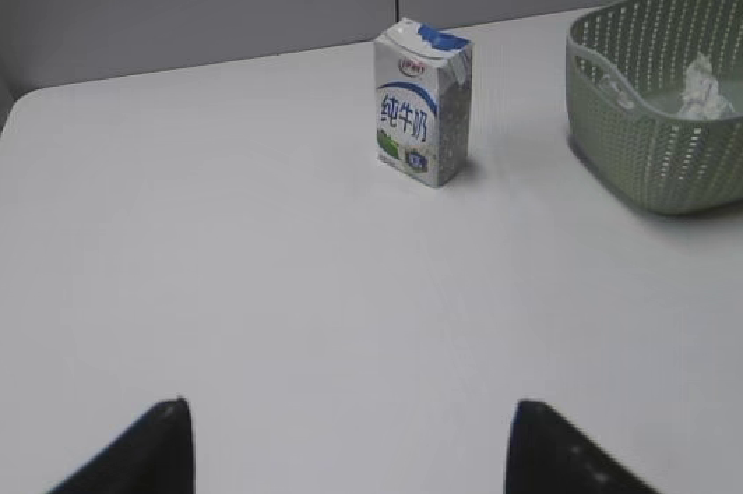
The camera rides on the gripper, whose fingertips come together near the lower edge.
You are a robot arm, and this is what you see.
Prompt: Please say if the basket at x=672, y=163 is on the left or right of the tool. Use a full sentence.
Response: To center on the basket, the arm must translate right.

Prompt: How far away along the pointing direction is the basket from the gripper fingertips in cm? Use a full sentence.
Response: For the fingertips to be even with the basket, the arm must advance 31.0 cm.

